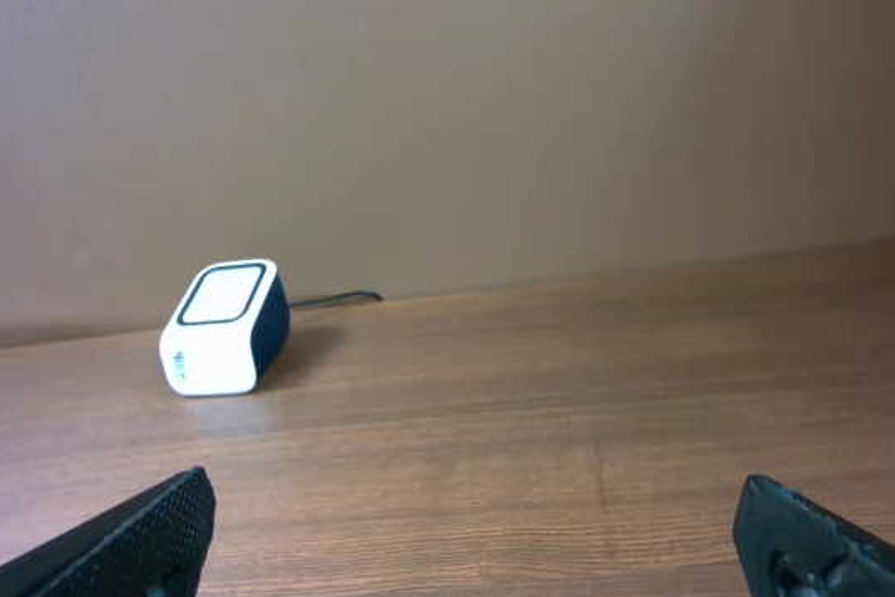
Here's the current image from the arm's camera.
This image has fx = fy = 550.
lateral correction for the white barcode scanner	Left
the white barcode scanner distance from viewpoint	0.48 m
